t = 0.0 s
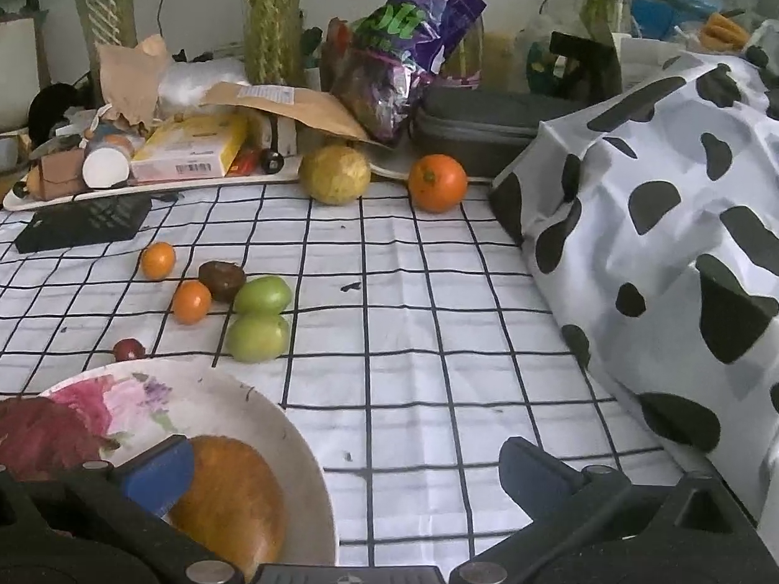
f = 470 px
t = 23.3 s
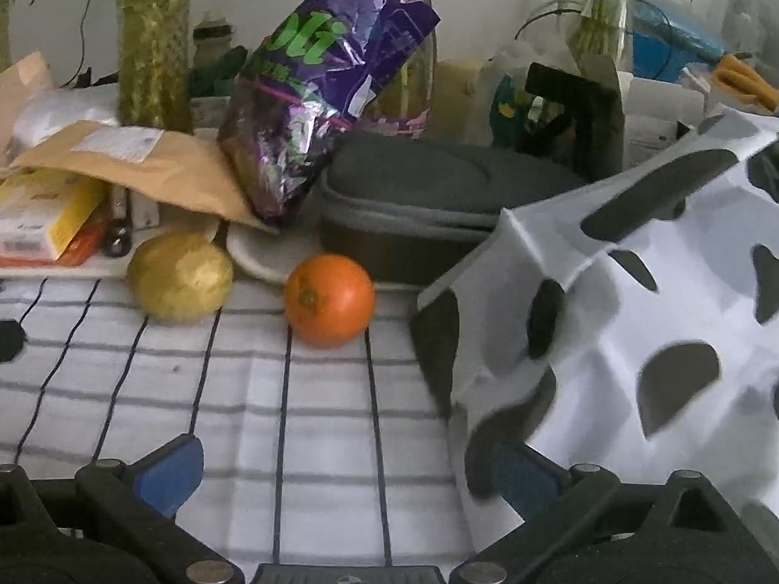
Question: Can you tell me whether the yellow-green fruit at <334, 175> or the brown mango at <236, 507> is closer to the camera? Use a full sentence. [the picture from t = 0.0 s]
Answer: Between the yellow-green fruit at <334, 175> and the brown mango at <236, 507>, the one that comes first in depth is the brown mango.

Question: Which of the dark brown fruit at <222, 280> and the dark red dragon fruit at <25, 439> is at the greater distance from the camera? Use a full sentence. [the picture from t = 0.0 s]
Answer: Of the pair the dark brown fruit at <222, 280> and the dark red dragon fruit at <25, 439>, the one farther out is the dark brown fruit.

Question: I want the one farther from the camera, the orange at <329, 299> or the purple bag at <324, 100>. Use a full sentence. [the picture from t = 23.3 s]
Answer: Given the orange at <329, 299> and the purple bag at <324, 100>, the farther one from the lens is the purple bag.

